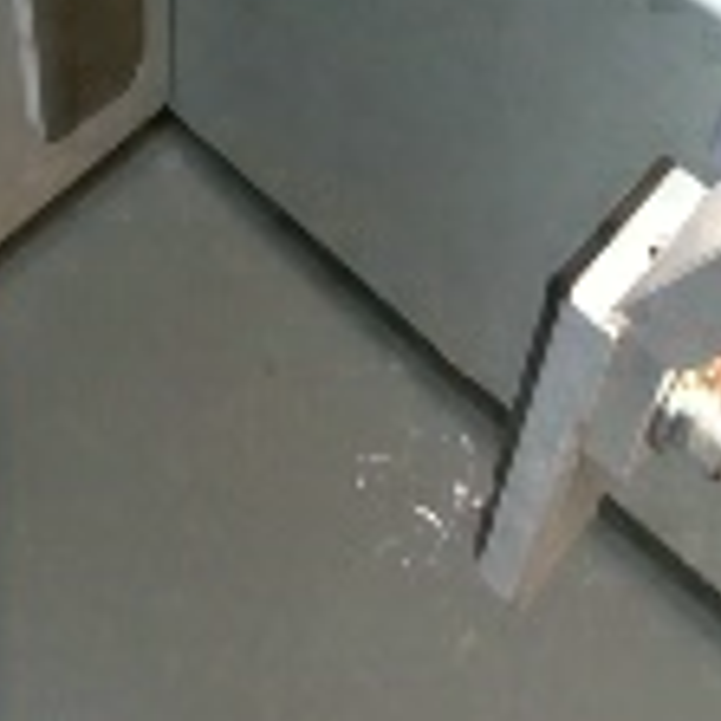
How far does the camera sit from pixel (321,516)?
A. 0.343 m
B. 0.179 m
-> A.
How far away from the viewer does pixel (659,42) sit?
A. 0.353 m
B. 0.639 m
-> A.
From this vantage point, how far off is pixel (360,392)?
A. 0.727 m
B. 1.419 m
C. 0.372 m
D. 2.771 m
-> C.
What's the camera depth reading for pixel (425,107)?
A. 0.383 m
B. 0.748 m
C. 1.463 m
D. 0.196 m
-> A.
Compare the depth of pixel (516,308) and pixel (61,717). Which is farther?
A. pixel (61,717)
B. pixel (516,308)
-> B.
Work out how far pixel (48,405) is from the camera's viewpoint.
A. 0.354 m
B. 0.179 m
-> A.
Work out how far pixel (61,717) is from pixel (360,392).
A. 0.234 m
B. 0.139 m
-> B.
